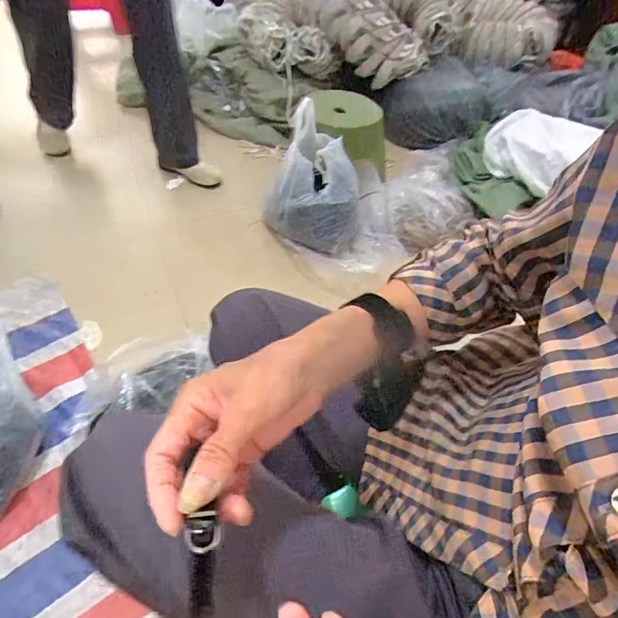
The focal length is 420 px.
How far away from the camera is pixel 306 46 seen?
4.931 feet

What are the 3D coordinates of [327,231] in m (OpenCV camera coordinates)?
(0.046, -0.195, 1.065)

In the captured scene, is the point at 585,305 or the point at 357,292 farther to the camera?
the point at 357,292

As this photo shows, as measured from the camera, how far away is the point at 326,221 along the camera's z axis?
3.457 feet

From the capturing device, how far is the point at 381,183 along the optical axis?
1215 mm

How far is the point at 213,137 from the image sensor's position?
1.51 m

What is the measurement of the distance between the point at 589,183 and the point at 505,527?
0.679 feet

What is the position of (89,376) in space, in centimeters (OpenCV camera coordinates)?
(-43.2, 13.3, 83.2)

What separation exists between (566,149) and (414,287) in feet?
3.49

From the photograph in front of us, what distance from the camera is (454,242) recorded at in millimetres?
359

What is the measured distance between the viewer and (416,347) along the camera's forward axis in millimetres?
339

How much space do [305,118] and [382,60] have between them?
1.843ft

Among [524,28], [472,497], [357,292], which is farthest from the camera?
[524,28]

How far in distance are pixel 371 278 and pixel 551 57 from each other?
1.44 metres

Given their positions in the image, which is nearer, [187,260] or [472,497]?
[472,497]

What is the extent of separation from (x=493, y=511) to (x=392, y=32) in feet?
5.04

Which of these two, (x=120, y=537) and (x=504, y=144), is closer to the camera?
(x=120, y=537)

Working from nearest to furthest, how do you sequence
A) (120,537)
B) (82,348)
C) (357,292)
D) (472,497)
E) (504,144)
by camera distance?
(472,497), (120,537), (82,348), (357,292), (504,144)

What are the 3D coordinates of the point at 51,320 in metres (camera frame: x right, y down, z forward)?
(-0.566, 0.025, 0.928)

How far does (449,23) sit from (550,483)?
1.76m

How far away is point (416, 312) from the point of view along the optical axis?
33.2 cm

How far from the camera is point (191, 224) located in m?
1.28

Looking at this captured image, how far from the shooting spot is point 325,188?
3.534 ft
